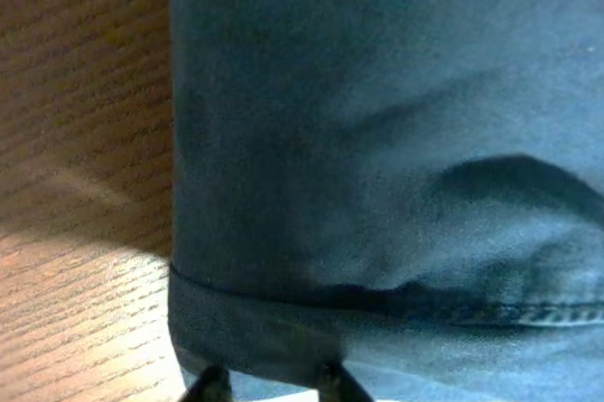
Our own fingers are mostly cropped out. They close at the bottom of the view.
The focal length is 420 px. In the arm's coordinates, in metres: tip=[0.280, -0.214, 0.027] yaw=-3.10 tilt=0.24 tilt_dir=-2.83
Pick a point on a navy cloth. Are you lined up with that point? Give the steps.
Navy cloth: at (434, 145)
Going straight down, the gripper lands at: (253, 326)
Gap right in the image: about 0.050 m
Gap up in the image: about 0.048 m
Image right, in the arm's axes = (cos(yaw), sin(yaw)) = (cos(-3.10), sin(-3.10)) = (-0.999, -0.042)
Image up, in the arm's axes = (-sin(yaw), cos(yaw)) = (0.042, -0.999)
Move = gap right * image right + gap up * image up = 0.050 * (-0.999, -0.042) + 0.048 * (0.042, -0.999) = (-0.048, -0.050) m
Target = tip + move = (0.280, -0.214) + (-0.048, -0.050) = (0.232, -0.264) m
Length of the move = sqrt((-0.048)^2 + (-0.050)^2) = 0.069 m
Lined up (within 0.02 m)? 0.069 >= 0.02, so no
